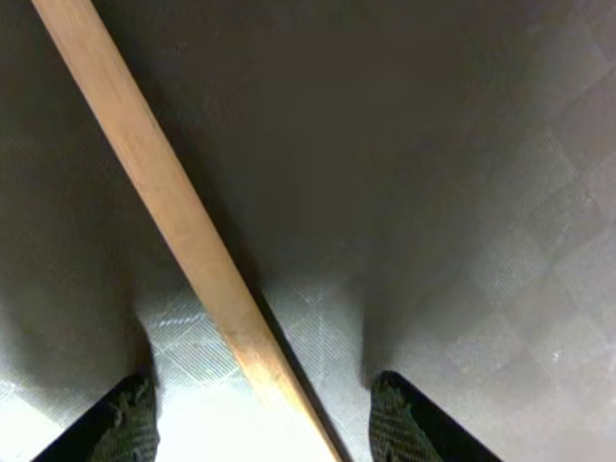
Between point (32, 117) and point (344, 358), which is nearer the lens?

point (32, 117)

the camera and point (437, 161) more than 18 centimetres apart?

no

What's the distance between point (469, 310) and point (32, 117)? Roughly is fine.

8 centimetres

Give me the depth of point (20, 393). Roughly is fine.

9 centimetres

